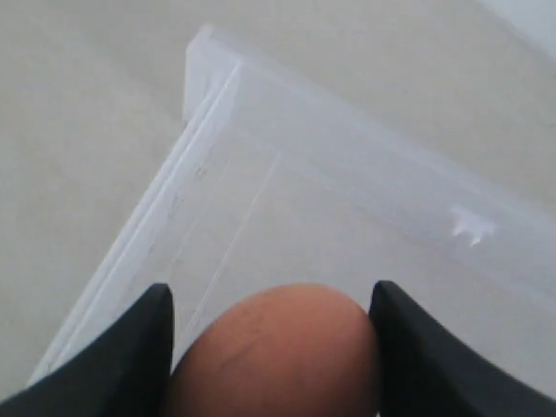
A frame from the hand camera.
When you look at this photo, can you tell me which of the two, pixel (136, 65) or the egg near (272, 373), is positioned farther away from the camera that took it?
Answer: pixel (136, 65)
Along the viewing direction, how far away is pixel (292, 162) (mm)?
Answer: 290 millimeters
From where the camera is, is pixel (8, 344) the more distant one compared to pixel (526, 205)?
Answer: nope
how about pixel (368, 249), is it farther than 200 millimeters from the camera
Answer: yep
